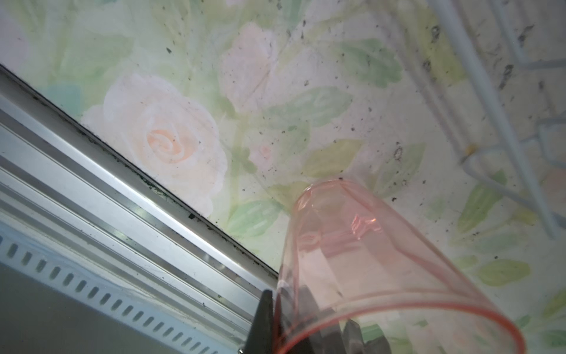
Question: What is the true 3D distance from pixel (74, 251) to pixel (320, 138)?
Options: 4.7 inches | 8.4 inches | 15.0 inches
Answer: 8.4 inches

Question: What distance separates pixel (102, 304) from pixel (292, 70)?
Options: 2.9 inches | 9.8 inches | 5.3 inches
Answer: 9.8 inches

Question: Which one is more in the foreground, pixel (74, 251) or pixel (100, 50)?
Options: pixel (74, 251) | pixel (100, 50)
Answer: pixel (100, 50)

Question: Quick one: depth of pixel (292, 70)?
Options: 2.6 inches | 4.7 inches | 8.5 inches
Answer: 4.7 inches

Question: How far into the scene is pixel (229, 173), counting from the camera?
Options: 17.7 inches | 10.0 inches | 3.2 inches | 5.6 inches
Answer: 5.6 inches

